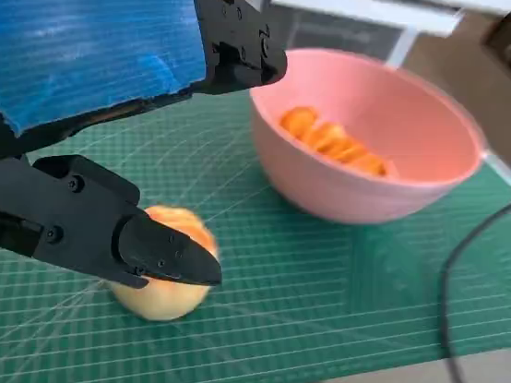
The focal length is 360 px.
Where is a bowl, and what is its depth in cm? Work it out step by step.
Pixel: (381, 189)
Opposite edges: (251, 103), (463, 181)
Size in the image = √((463 - 251)² + (181 - 103)²) = 226 px
Real size ≈ 15.0 cm
Distance = focal length × real size / size in the image = 360 × 15.0 / 226 = 23.9 cm
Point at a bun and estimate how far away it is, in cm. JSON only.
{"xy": [166, 300], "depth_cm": 20.5}
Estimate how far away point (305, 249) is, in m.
0.301
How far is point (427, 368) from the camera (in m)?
0.244
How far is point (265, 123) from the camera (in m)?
0.249
